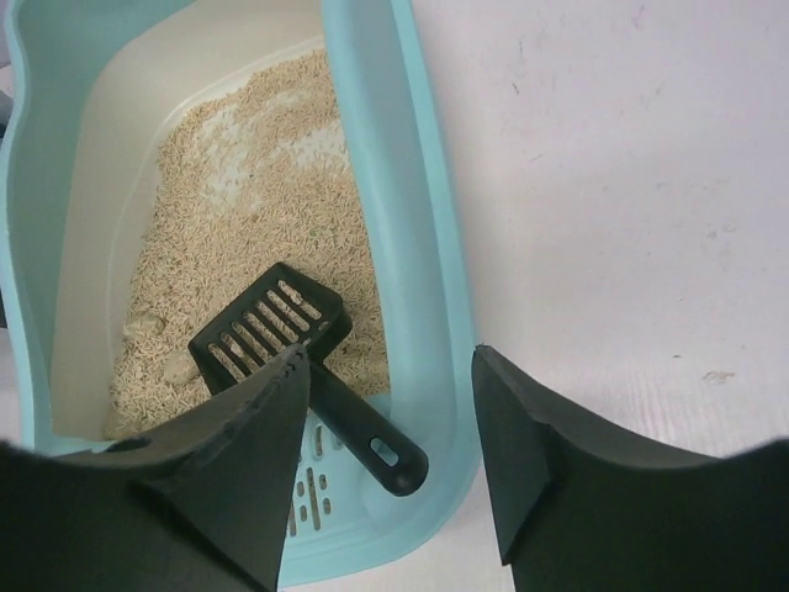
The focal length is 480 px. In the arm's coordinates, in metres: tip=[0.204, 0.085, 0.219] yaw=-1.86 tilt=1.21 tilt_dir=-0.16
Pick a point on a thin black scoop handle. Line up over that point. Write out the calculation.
Thin black scoop handle: at (354, 422)
Where the gripper would land: (458, 391)
Error right in the picture ≈ -0.047 m
Error up in the picture ≈ -0.015 m
Picture right, in the arm's axes = (cos(yaw), sin(yaw)) = (cos(-1.86), sin(-1.86)) = (-0.285, -0.958)
Picture up, in the arm's axes = (-sin(yaw), cos(yaw)) = (0.958, -0.285)
Move = error right × picture right + error up × picture up = -0.047 × (-0.285, -0.958) + (-0.015) × (0.958, -0.285) = (-0.001, 0.049) m
Target = tip + move = (0.204, 0.085) + (-0.001, 0.049) = (0.203, 0.134) m
Distance to move = √((-0.001)² + 0.049²) = 0.049 m
Lined up to begin with (within 0.02 m)? 0.049 ≥ 0.02, so no
